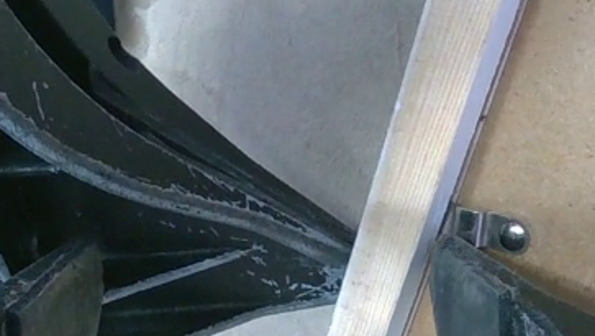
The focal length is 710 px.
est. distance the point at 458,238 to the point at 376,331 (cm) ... 3
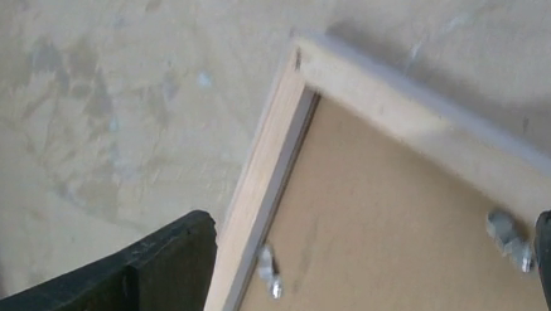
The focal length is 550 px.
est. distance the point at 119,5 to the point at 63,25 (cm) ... 5
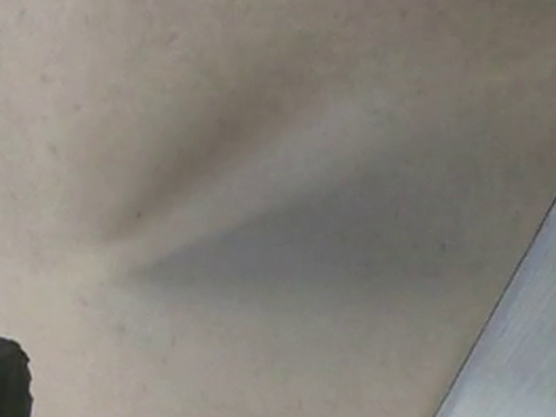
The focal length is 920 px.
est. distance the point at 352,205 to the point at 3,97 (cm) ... 6
